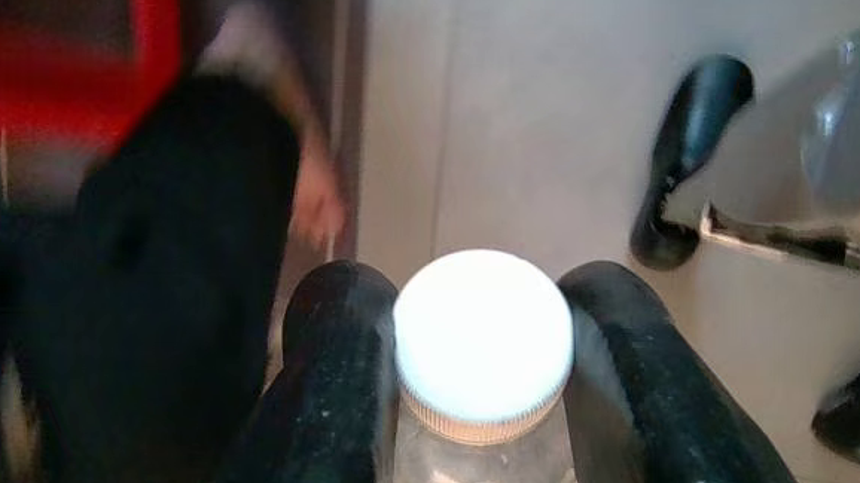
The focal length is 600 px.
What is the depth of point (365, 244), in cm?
65.6
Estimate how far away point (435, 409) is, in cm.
8.0
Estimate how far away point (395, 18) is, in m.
0.604
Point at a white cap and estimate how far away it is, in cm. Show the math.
Location: (481, 318)
Endpoints: (480, 250), (488, 443)
Apparent span = sqrt((488 - 480)**2 + (443 - 250)**2) = 193 px
Physical span ~ 2.9 cm
Distance from the camera = focal length * physical span / apparent span = 600 * 2.9 / 193 = 9.0 cm
